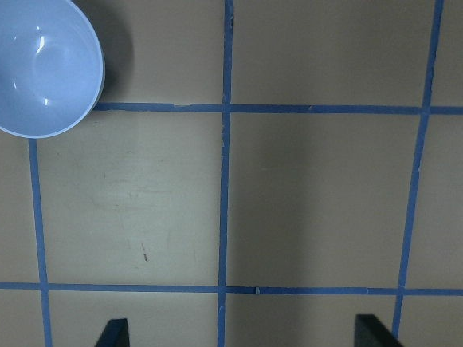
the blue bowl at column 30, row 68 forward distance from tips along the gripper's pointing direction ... 28.3 centimeters
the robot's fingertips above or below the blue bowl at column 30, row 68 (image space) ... below
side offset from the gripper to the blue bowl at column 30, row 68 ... 22.1 centimeters left
